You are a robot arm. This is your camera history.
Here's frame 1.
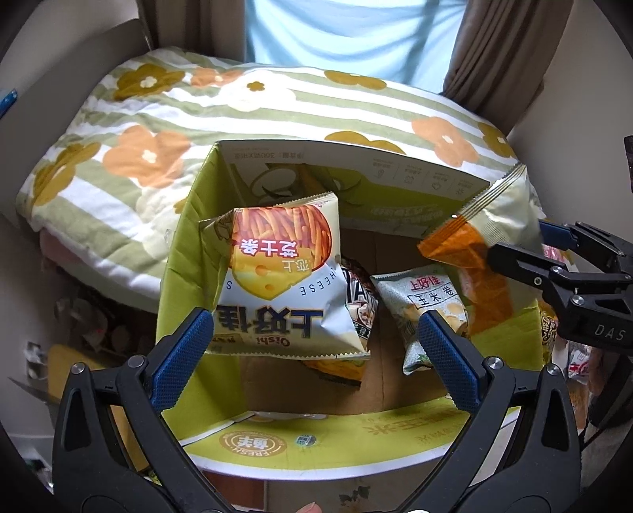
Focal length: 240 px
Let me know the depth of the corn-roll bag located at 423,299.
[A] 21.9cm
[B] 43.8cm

[A]

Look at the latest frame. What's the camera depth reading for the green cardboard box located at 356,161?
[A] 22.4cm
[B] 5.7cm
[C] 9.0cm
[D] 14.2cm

[A]

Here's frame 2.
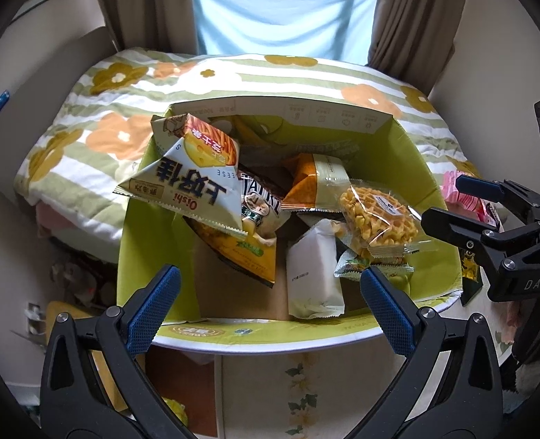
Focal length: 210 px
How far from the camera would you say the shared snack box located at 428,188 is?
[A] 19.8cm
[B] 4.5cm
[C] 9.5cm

[A]

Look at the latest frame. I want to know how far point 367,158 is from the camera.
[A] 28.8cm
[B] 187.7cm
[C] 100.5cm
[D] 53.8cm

[A]

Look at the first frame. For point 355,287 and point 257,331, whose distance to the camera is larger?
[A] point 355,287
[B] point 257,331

[A]

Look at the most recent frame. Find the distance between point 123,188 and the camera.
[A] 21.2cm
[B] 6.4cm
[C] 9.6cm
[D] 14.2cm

[D]

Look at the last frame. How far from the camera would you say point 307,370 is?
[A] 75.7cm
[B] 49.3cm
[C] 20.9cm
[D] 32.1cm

[C]

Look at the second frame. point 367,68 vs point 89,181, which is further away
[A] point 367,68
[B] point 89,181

[A]

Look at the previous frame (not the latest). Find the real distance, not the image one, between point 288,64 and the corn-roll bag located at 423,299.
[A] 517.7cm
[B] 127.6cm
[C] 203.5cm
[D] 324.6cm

[B]

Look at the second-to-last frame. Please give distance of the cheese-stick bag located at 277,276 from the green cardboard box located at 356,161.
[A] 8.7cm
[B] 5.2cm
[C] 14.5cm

[C]

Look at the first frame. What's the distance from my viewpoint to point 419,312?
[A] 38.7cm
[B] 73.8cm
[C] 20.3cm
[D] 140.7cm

[C]

